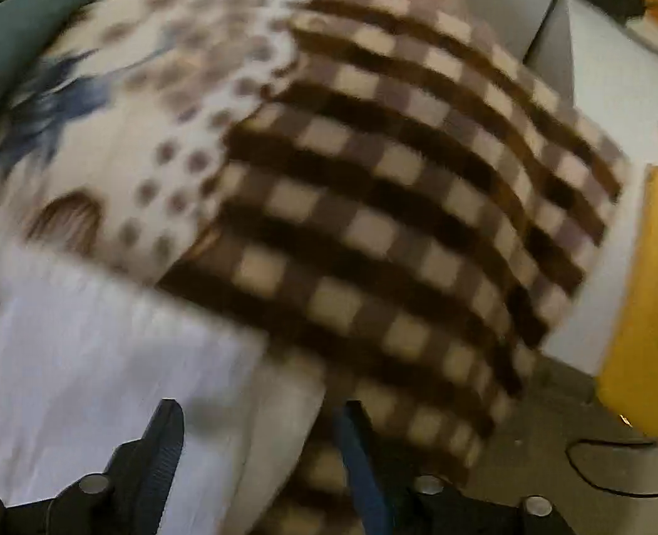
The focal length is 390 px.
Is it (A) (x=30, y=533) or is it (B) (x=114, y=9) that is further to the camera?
(B) (x=114, y=9)

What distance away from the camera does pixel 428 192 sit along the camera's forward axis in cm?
16.8

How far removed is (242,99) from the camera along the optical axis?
0.19 meters

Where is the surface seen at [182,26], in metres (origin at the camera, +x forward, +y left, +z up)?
(0.203, 0.086, 0.160)

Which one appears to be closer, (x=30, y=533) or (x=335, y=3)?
(x=30, y=533)

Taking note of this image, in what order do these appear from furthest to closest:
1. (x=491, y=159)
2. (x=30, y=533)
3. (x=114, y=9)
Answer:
(x=114, y=9)
(x=491, y=159)
(x=30, y=533)

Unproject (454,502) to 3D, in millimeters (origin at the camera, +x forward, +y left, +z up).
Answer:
(64, -27, -45)

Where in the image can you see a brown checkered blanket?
(387, 198)

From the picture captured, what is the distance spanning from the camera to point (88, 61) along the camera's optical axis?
0.21 metres

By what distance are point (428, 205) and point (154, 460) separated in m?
0.14

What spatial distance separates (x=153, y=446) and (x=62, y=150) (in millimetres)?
220

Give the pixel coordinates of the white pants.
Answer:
(87,361)

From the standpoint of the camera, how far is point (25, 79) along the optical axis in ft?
0.69

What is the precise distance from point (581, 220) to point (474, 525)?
6.77 inches

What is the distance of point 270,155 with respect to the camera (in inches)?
7.04

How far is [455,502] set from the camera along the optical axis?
0.06m

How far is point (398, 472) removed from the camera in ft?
0.26

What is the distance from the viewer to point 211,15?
20.0cm

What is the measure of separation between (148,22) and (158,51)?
0.123ft
